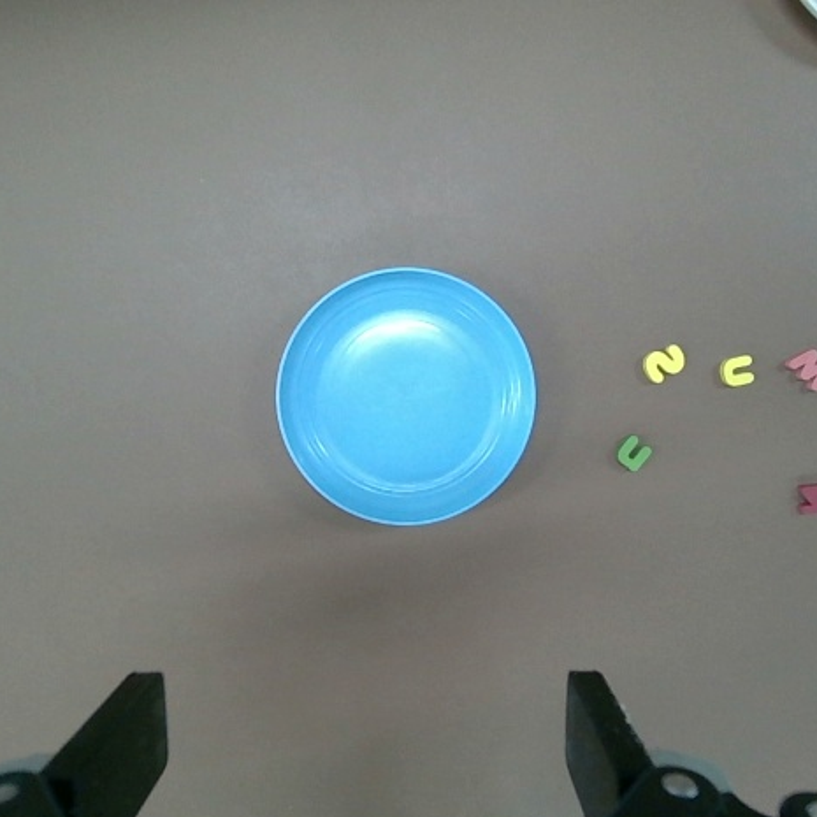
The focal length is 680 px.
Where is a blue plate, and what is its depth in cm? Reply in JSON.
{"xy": [408, 376], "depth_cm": 53.6}
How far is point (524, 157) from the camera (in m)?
0.53
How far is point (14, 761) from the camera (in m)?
0.57
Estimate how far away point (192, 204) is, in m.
0.52
